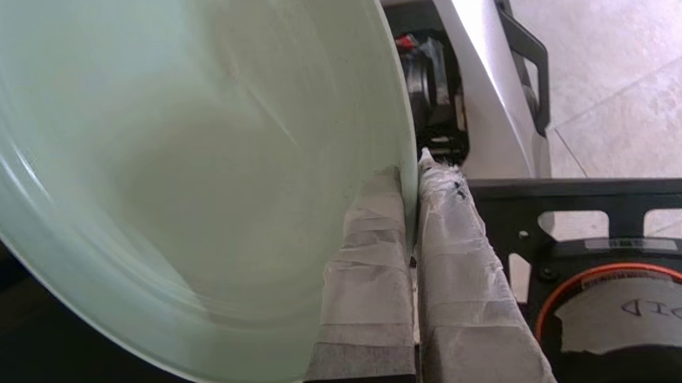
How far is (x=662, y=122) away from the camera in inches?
38.97

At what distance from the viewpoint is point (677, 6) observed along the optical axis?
890mm

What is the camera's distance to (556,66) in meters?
1.007

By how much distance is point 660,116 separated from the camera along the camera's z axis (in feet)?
3.239

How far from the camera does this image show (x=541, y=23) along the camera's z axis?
978mm

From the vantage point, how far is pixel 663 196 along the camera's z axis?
247 mm

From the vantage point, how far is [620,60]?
3.161 feet

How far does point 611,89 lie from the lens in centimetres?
99.4
